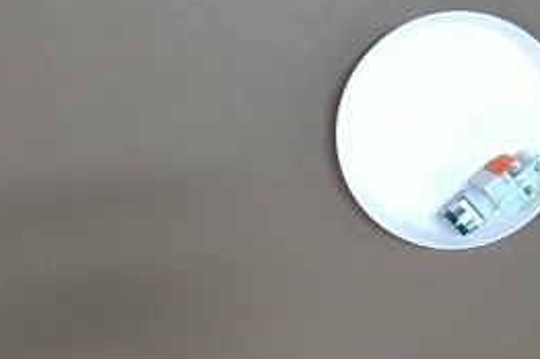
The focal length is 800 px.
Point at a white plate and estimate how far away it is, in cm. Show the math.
Pixel: (456, 91)
Edge pixels: (455, 13), (455, 248)
Apparent size = 248 - 13 = 235 px
Real size ≈ 18.3 cm
Distance = focal length * real size / apparent size = 800 * 18.3 / 235 = 62.3 cm
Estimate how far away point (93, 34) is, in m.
0.63
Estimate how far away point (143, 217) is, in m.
0.65
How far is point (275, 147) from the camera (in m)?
0.64
